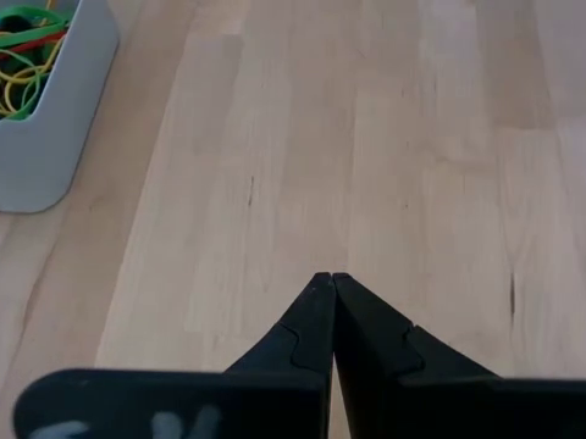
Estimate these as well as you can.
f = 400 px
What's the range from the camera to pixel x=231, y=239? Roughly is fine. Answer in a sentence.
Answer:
The camera is separated from pixel x=231, y=239 by 0.25 m.
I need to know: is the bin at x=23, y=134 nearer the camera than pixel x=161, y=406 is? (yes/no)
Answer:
no
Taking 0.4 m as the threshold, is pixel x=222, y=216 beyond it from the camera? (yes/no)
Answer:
no
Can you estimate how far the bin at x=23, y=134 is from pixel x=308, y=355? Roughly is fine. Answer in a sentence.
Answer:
Measured in 3D, the distance from pixel x=308, y=355 to the bin at x=23, y=134 is 0.22 m.
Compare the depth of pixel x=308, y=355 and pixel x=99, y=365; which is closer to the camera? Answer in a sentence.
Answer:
Of pixel x=308, y=355 and pixel x=99, y=365, the lower depth value goes to pixel x=308, y=355.
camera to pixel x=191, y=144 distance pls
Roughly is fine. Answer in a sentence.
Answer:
Pixel x=191, y=144 is at a depth of 0.28 m.
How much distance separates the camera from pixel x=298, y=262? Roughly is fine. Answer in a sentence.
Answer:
Seen from the camera, pixel x=298, y=262 lies at a depth of 0.24 m.
